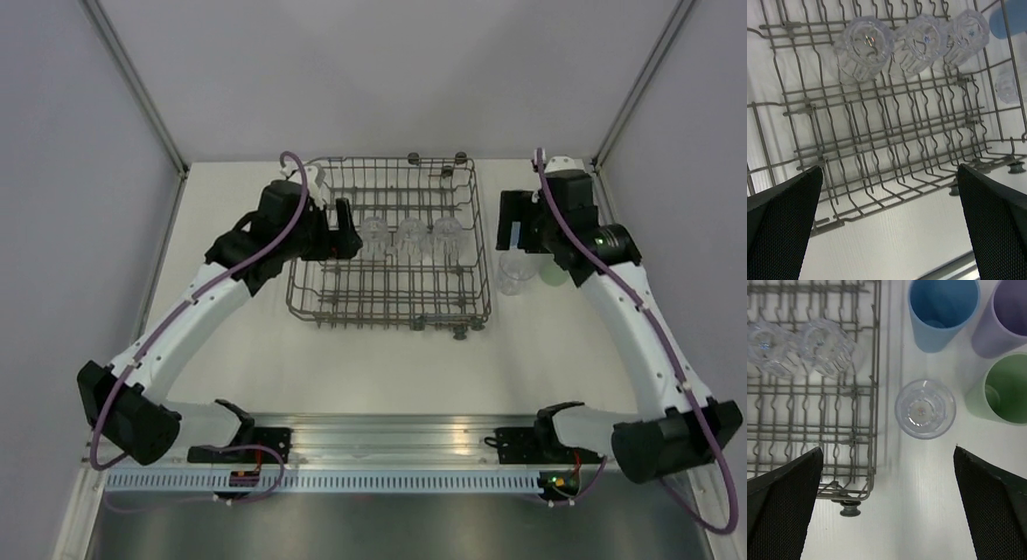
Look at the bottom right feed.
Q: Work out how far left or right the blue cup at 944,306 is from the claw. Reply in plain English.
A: It comes to 8.6 cm to the right.
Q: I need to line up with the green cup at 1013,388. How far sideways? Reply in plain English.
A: Estimate: 18.7 cm to the right.
